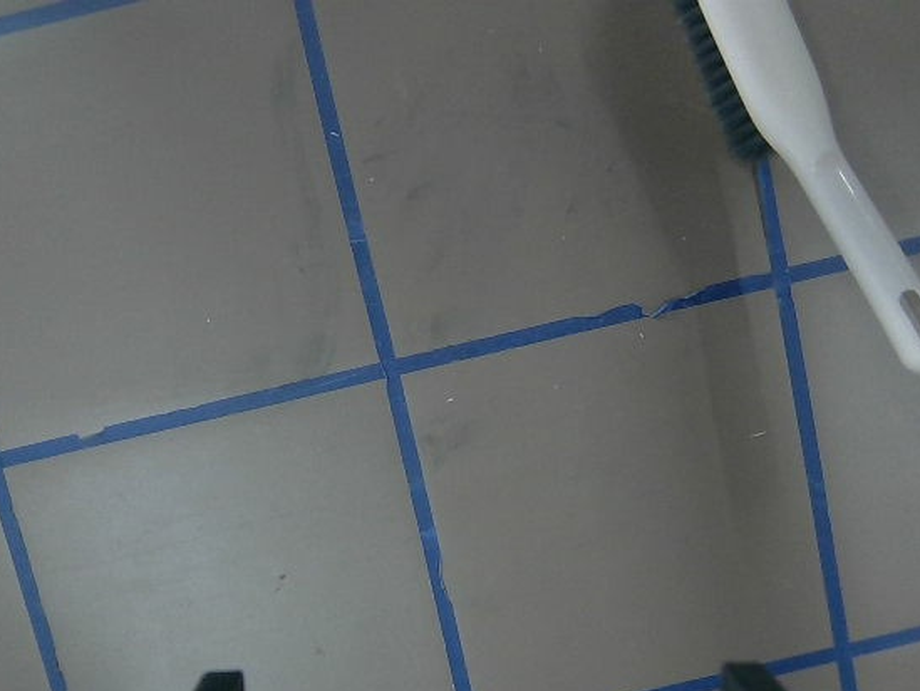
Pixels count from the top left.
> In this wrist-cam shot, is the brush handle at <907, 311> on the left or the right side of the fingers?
right
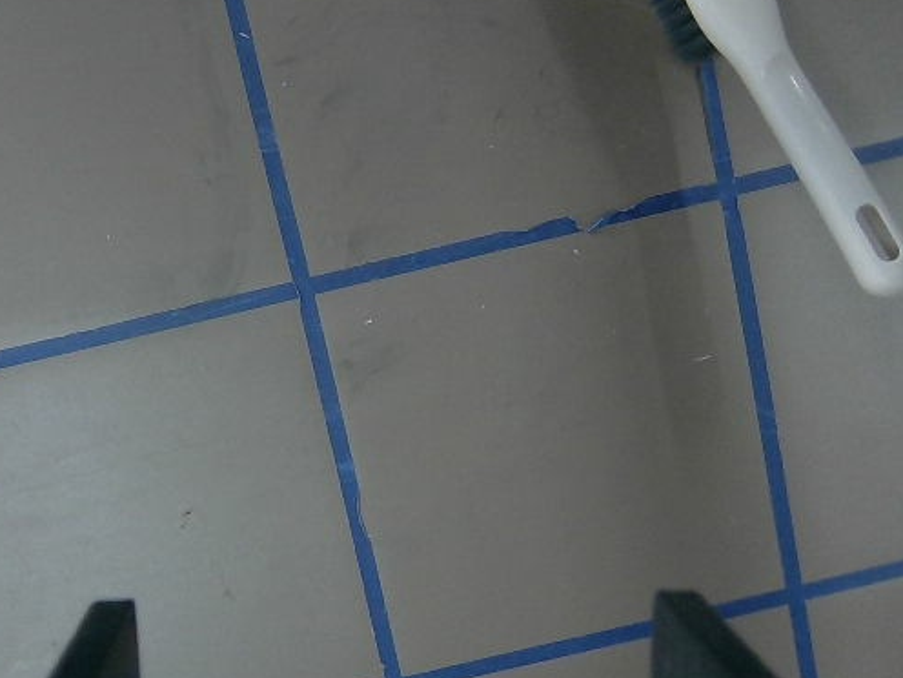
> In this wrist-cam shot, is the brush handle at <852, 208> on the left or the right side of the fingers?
right
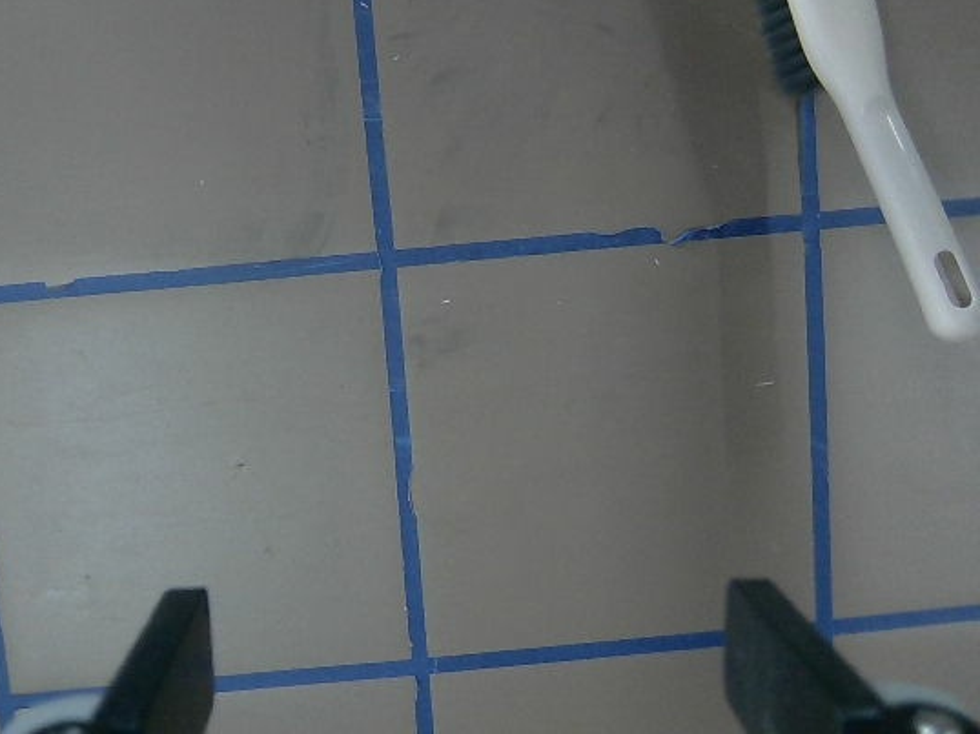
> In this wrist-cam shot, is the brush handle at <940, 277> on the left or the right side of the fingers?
right
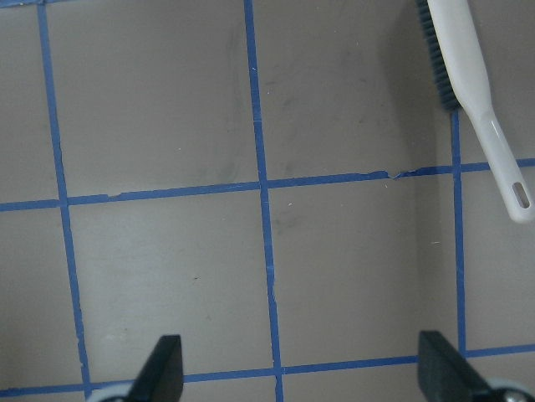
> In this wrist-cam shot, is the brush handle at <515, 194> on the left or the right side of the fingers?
right
